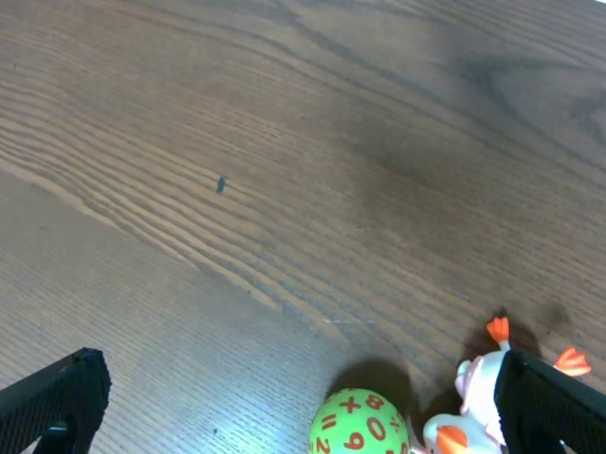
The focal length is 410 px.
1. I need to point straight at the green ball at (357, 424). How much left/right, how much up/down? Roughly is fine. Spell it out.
Right forty millimetres; down one hundred forty-eight millimetres
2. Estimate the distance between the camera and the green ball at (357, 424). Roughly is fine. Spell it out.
Two hundred fifty-two millimetres
